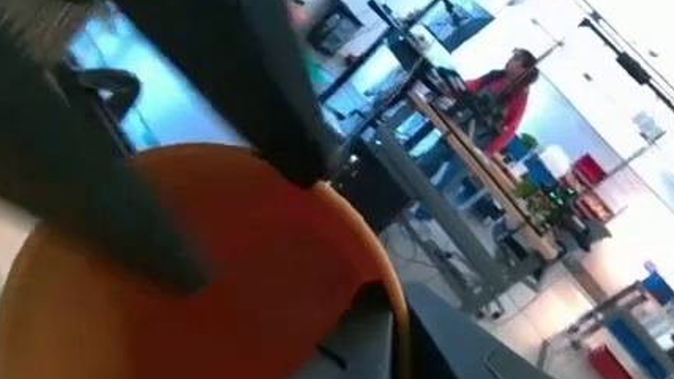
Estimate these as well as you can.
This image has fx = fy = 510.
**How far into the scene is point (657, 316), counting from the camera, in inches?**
The depth is 150.5 in.

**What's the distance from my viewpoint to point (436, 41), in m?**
The depth is 3.619 m.

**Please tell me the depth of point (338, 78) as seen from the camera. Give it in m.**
The camera is 4.287 m from point (338, 78).

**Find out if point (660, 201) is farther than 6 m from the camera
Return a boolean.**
false

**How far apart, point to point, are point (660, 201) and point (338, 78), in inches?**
It's about 106.4 in.

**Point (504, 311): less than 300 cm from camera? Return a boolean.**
false

